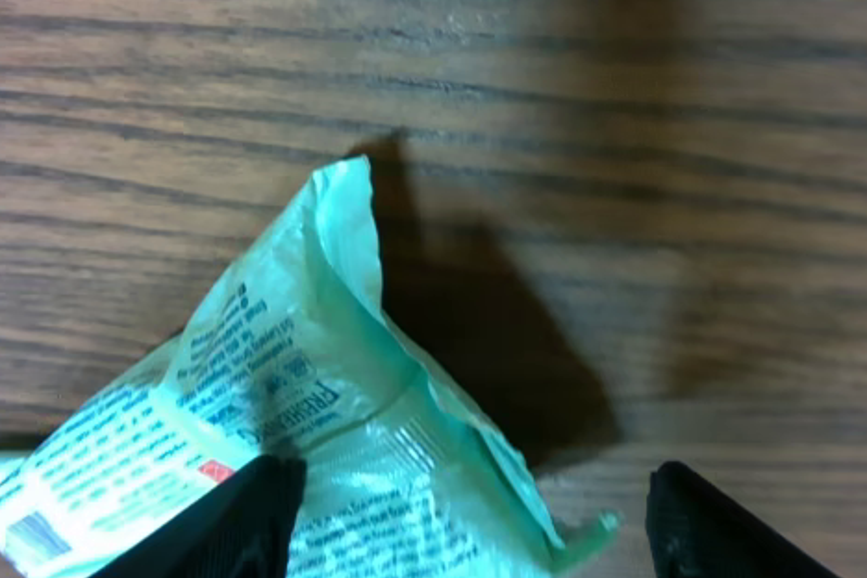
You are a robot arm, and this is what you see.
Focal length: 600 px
Question: quick check: the pale green soft-plastic wipes pack left or right of the tool tip
Answer: Left, that's it.

Question: Based on the hand-eye camera, up or down to aim at the pale green soft-plastic wipes pack?
Answer: Up, in the image.

